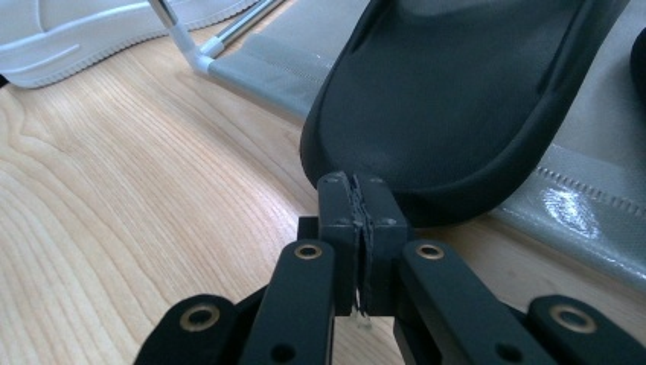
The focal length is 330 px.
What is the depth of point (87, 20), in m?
0.251
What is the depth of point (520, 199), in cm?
12.8
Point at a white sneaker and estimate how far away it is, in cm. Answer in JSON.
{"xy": [60, 34], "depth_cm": 25.2}
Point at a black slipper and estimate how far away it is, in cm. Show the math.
Position in the image: (447, 95)
Edges: (355, 29), (552, 137)
Apparent span = sqrt((552 - 355)**2 + (137 - 29)**2) = 225 px
True span ~ 9.2 cm
Distance from the camera = focal length * true span / apparent span = 330 * 9.2 / 225 = 13.5 cm
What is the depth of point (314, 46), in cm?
21.4
